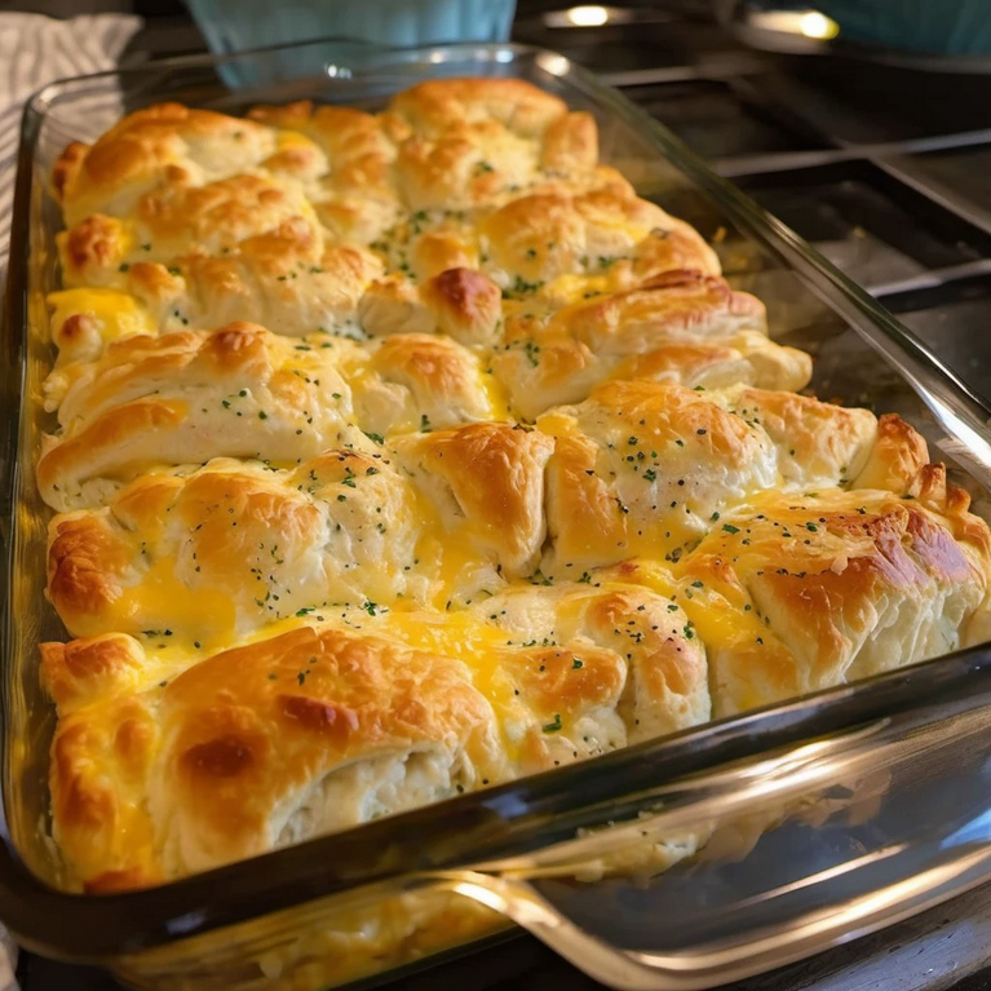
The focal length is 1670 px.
Operator: If you measured the golden brown biscuit located at (x=343, y=725) with a tape, what would you get along its longest side?
Options: 186 millimeters | 50 millimeters | 77 millimeters | 120 millimeters
Robot: 120 millimeters
Operator: please estimate depth for the golden brown biscuit located at (x=343, y=725)
Options: 490 millimeters | 296 millimeters
Robot: 296 millimeters
